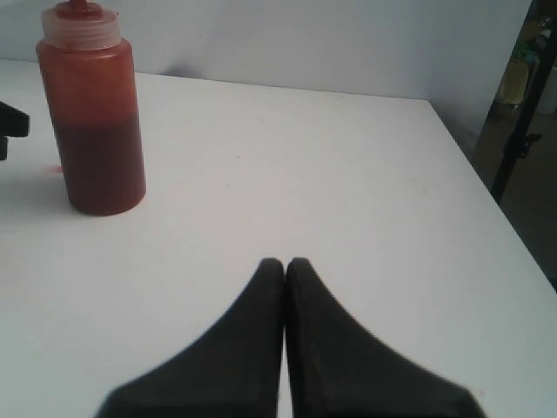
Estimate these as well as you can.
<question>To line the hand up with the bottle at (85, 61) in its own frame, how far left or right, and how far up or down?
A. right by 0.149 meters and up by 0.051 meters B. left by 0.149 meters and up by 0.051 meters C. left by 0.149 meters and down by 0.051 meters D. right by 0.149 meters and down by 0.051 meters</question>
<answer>B</answer>
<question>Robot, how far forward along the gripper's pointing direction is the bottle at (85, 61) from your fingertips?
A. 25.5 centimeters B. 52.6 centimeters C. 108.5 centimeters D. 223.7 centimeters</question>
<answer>A</answer>
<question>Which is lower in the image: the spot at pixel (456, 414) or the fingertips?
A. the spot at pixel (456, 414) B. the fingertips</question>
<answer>A</answer>
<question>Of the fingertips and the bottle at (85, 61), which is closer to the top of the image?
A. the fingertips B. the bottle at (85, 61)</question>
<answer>B</answer>
